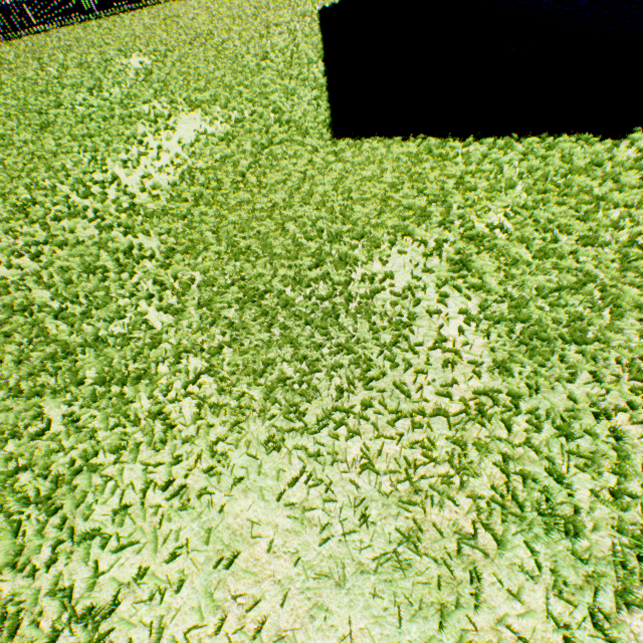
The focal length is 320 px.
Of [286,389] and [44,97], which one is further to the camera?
[44,97]

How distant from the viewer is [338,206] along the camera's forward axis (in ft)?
12.7

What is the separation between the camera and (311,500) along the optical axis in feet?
6.70

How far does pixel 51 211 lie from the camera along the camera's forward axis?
4734mm

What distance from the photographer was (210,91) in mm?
6867

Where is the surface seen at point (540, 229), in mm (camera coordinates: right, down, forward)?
(2132, -897, 3137)

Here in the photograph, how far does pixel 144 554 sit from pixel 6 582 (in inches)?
34.4

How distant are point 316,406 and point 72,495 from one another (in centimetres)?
179

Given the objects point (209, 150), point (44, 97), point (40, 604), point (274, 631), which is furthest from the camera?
point (44, 97)

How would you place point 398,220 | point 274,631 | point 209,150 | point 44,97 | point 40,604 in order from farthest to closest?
1. point 44,97
2. point 209,150
3. point 398,220
4. point 40,604
5. point 274,631

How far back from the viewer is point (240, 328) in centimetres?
290

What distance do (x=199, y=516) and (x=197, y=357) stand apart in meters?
1.25

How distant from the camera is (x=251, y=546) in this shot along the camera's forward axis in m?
1.94

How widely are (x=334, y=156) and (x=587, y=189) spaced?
9.84ft

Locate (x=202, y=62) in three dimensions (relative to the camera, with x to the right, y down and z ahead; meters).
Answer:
(-3.06, -6.64, 8.25)

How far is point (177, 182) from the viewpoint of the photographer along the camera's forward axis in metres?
4.77

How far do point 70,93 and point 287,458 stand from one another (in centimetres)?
1093

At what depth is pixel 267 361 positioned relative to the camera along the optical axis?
2643mm

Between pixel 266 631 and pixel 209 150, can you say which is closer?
pixel 266 631

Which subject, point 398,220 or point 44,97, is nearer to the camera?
point 398,220

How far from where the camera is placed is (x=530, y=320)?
8.14 feet

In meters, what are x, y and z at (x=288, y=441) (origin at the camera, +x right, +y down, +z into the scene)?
(-0.23, 0.85, 2.28)

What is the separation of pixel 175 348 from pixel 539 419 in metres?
2.86
